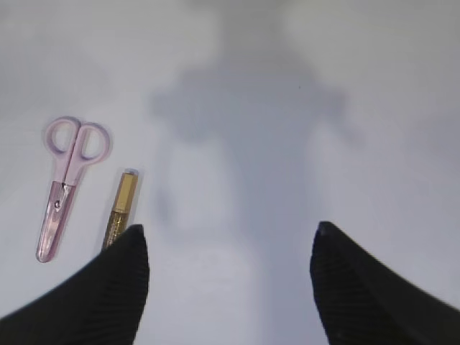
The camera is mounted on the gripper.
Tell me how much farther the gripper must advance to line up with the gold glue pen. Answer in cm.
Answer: 16.1 cm
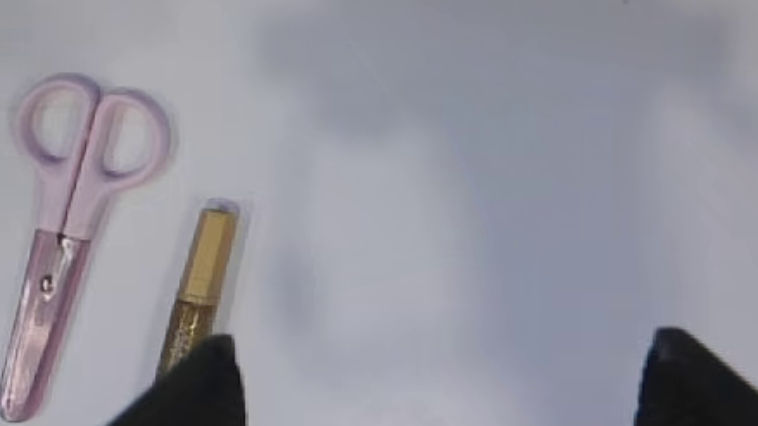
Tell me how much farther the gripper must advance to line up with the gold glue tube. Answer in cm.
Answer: 15.9 cm
